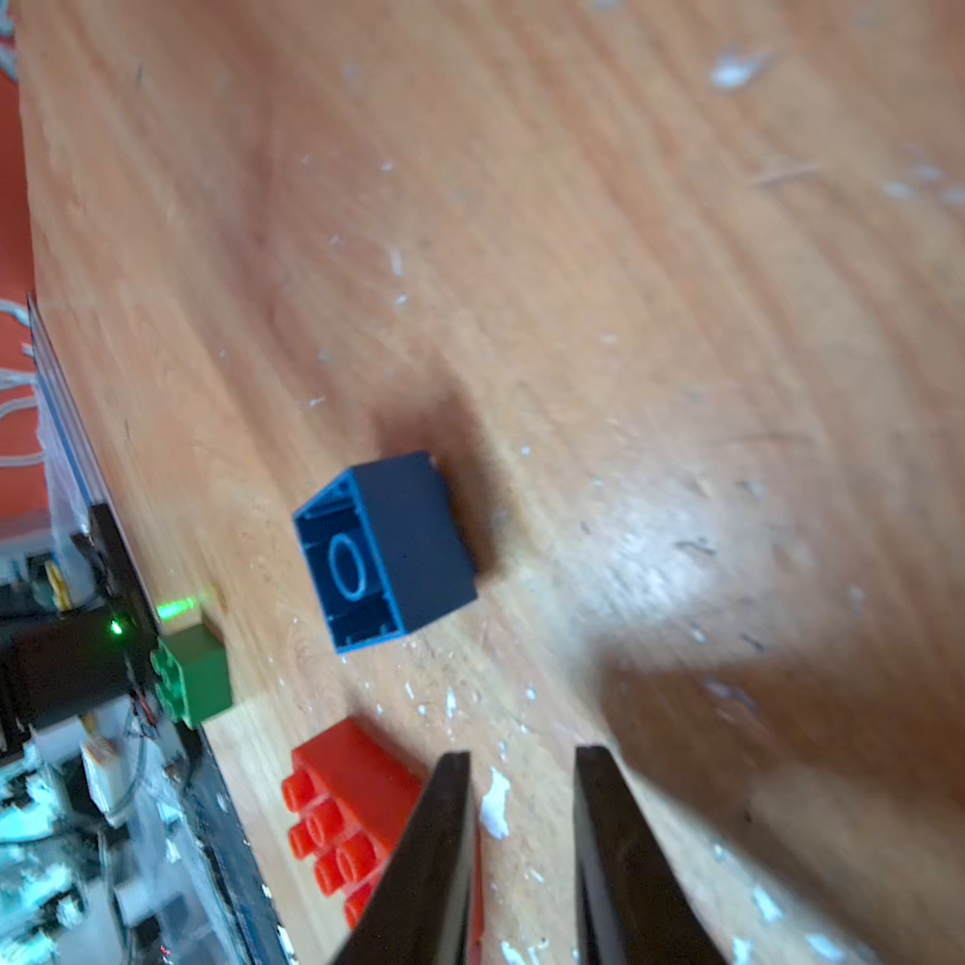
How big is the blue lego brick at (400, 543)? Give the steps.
True size ≈ 3.5 cm
Edge pixels: (311, 573), (454, 526)
Apparent size = √((454 − 311)² + (573 − 526)²) = 151 px
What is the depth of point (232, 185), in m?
0.171
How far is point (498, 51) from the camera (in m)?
0.093
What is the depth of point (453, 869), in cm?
7.6
